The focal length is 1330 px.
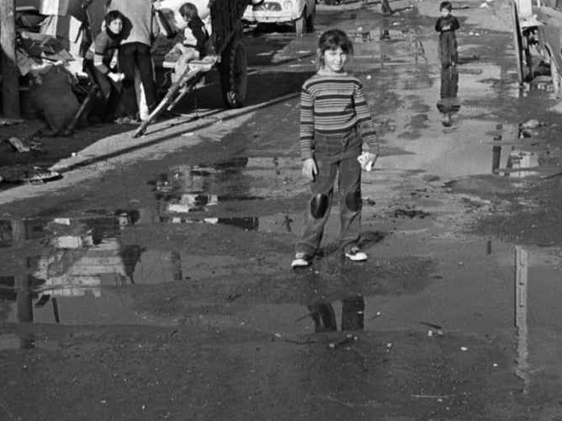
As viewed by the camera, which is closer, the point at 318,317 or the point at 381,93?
the point at 318,317

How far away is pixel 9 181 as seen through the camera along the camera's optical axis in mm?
12644

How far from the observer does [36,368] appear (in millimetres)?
6637

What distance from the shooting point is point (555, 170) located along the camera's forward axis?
1250cm

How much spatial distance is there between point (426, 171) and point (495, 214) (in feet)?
7.30

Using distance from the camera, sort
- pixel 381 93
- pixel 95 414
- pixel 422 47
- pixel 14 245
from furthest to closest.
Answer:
1. pixel 422 47
2. pixel 381 93
3. pixel 14 245
4. pixel 95 414

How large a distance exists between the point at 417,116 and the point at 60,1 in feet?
17.6

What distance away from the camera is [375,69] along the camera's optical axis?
2348 cm

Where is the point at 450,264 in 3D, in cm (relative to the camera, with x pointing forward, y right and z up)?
(878, 110, -35)

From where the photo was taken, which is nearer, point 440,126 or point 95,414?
point 95,414

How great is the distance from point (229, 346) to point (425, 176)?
18.7ft

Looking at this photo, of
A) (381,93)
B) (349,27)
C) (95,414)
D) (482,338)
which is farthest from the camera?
(349,27)

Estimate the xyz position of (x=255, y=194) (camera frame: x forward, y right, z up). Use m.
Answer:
(11.78, -0.23, 0.15)

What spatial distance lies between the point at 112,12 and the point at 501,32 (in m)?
16.9

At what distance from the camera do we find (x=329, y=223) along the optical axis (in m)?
10.3

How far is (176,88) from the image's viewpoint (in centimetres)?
1694

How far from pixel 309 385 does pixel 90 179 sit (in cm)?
706

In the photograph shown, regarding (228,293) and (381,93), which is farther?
(381,93)

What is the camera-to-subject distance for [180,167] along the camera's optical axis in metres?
13.5

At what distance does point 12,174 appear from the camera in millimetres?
12921

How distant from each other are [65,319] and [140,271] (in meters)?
1.31

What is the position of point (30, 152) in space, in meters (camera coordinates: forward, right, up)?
(14.44, -2.75, 0.64)

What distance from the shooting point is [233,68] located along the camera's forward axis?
61.7 ft
